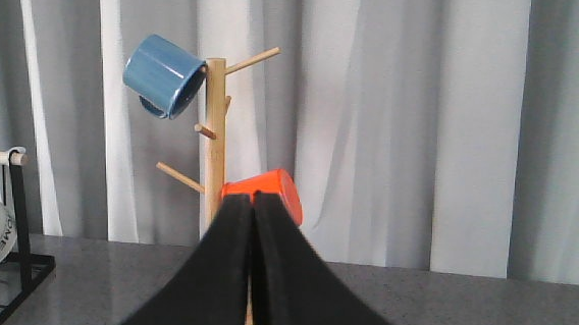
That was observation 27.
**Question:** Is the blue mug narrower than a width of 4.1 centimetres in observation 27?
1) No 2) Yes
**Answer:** 1

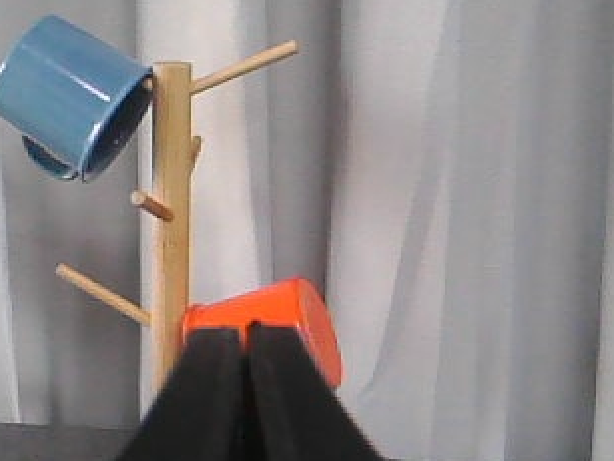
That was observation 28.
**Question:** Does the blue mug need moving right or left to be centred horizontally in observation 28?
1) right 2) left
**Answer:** 1

